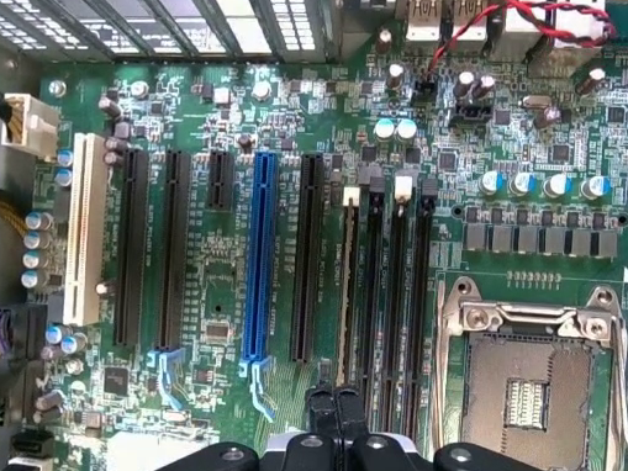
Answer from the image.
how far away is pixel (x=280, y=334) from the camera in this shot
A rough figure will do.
Approximately 21 cm.
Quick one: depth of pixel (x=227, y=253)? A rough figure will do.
I'd estimate 22 cm.
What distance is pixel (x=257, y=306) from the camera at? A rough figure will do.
Maybe 21 cm.
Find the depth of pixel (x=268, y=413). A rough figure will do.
About 20 cm from the camera.
